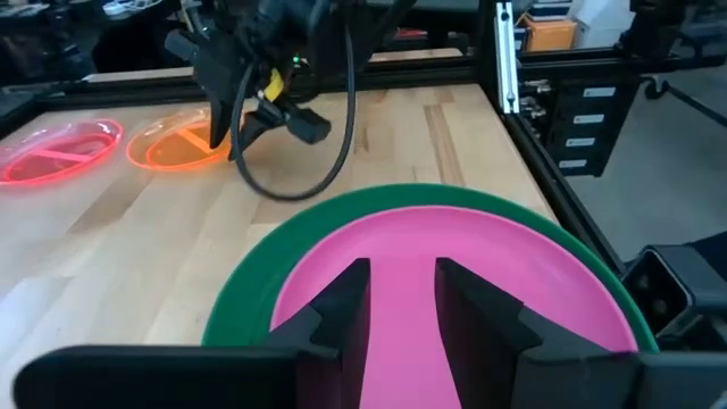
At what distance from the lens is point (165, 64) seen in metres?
2.12

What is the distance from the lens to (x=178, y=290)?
29.6 centimetres

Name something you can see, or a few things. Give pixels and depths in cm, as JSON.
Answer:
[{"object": "magenta plate", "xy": [477, 245], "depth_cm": 27.6}]

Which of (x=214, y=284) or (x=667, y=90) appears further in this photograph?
(x=667, y=90)

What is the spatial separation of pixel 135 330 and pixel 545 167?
40.3cm

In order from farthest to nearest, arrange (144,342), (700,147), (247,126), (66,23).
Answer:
(700,147) > (66,23) > (247,126) > (144,342)

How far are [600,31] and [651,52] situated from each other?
276.0 cm

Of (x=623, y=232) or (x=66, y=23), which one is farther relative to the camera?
(x=66, y=23)

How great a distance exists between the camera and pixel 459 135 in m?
0.45

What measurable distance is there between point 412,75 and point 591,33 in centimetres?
287.7

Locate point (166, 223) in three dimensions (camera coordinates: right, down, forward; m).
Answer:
(-0.198, 0.015, 0.362)

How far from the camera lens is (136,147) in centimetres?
48.3

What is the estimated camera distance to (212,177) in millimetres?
419

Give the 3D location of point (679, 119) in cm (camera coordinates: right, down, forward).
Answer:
(182.4, -51.6, 211.9)

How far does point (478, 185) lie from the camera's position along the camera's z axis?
0.37 m

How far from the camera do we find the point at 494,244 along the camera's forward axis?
27.2cm

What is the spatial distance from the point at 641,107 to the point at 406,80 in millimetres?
2410

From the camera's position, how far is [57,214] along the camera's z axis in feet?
1.26
